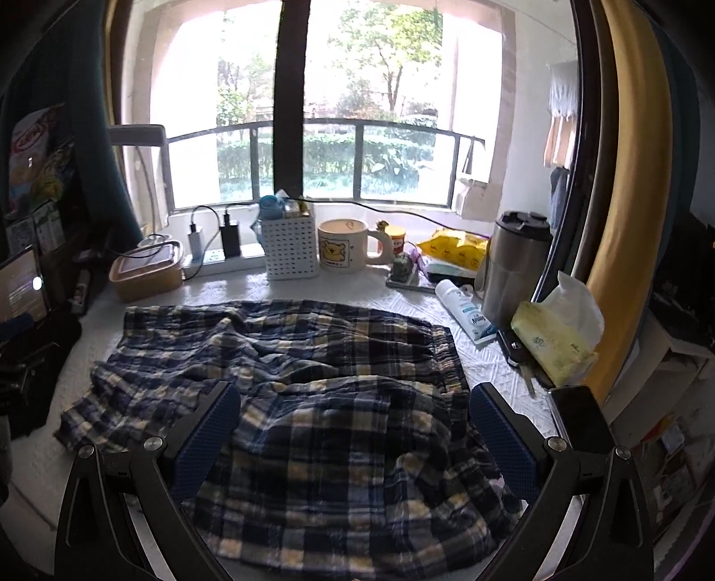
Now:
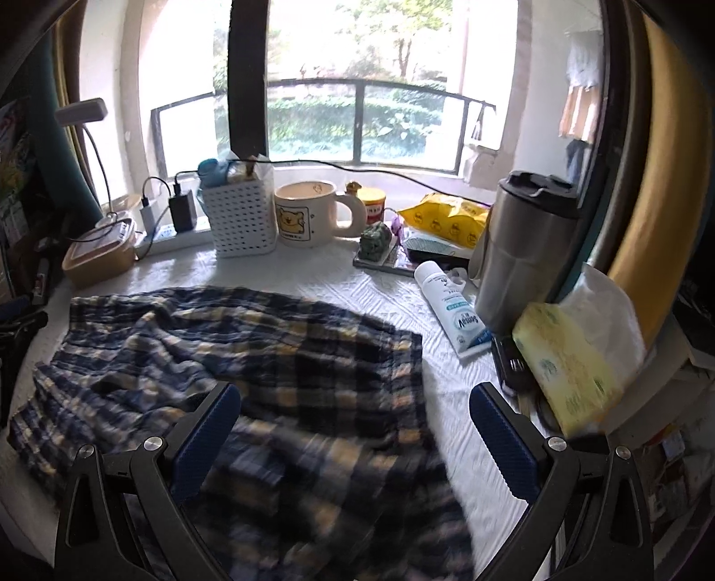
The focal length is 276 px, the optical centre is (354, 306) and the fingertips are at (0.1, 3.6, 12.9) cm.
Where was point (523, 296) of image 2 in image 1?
[516, 297]
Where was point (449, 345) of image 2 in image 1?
[467, 337]
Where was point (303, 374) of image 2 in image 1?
[374, 354]
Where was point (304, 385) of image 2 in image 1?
[375, 362]
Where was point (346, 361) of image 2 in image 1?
[404, 344]
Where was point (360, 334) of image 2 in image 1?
[410, 327]
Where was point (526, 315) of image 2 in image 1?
[519, 310]
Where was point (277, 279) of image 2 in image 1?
[330, 296]
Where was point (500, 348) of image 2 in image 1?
[503, 336]
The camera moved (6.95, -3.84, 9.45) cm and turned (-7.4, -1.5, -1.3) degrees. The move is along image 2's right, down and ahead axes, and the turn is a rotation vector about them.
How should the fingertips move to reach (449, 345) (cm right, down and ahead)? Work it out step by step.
In image 1: (467, 337)
Lens distortion: small
Corrected for the turn = (467, 337) rotated by (7.4, 1.5, 1.3) degrees = (474, 304)
Disparity in y = 304 - 345 = -41 px
Pixels from centre = 304 - 306 = -2 px
Depth = (focal length * move down - pixels from centre * move ahead) / disparity = (276 * (-3.84) - (-2) * 9.45) / (-41) = (-1059.84 - (-18.9)) / (-41) = -1040.94 / (-41) = 25.4 cm
Right of the camera ~ 9.1 cm
Down from the camera ~ 3.8 cm
From the fingertips = (right, down, depth) - fingertips = (9.1, 3.8, 25.4) - (0.1, 3.6, 12.9) = (9.0, 0.2, 12.5) cm
Between the fingers? no
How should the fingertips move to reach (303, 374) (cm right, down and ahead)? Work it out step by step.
In image 1: (374, 354)
Lens distortion: small
Corrected for the turn = (374, 354) rotated by (7.4, 1.5, 1.3) degrees = (380, 318)
Disparity in x = 380 - 303 = 77 px
Pixels from centre = 380 - 354 = 26 px
Depth = (focal length * move right - pixels from centre * move ahead) / disparity = (276 * 6.95 - 26 * 9.45) / 77 = (1918.2 - 245.7) / 77 = 1672.5 / 77 = 21.7 cm
Right of the camera ~ -4.2 cm
Down from the camera ~ 5.6 cm
From the fingertips = (right, down, depth) - fingertips = (-4.2, 5.6, 21.7) - (0.1, 3.6, 12.9) = (-4.3, 2.0, 8.8) cm
Between the fingers? no
